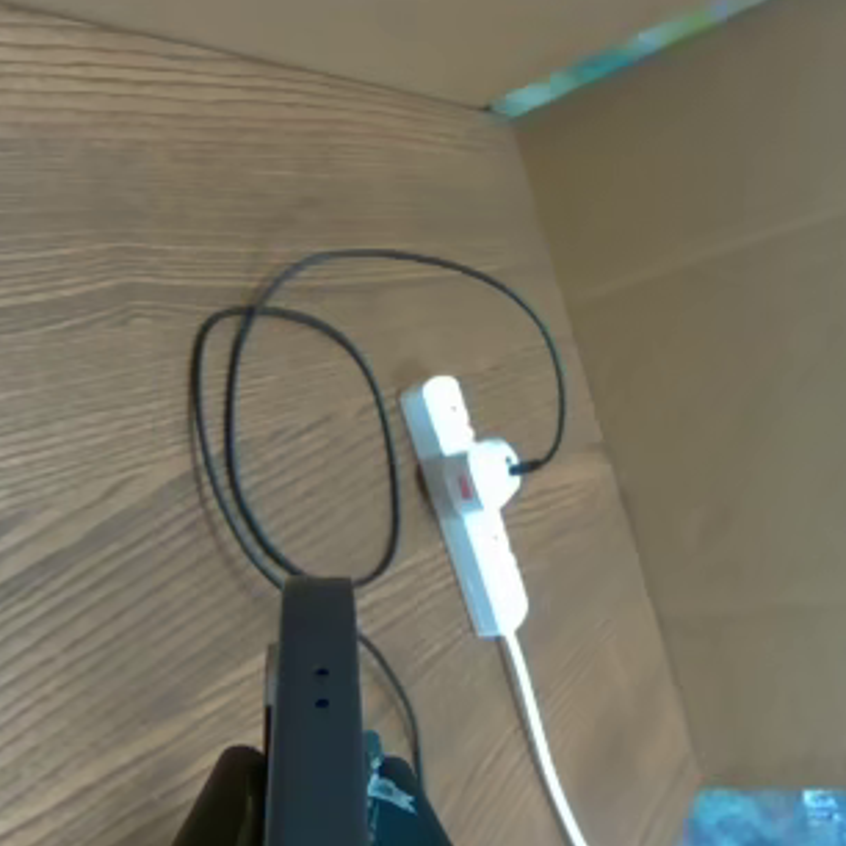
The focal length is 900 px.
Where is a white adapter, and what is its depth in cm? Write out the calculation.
Location: (468, 465)
Opposite edges: (440, 378), (521, 622)
Apparent span = sqrt((521 - 440)^2 + (622 - 378)^2) = 257 px
Physical span ≈ 20.6 cm
Distance from the camera = focal length * physical span / apparent span = 900 * 20.6 / 257 = 72.1 cm
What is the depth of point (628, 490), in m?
1.021
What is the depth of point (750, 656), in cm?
98.2
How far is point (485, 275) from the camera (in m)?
0.849
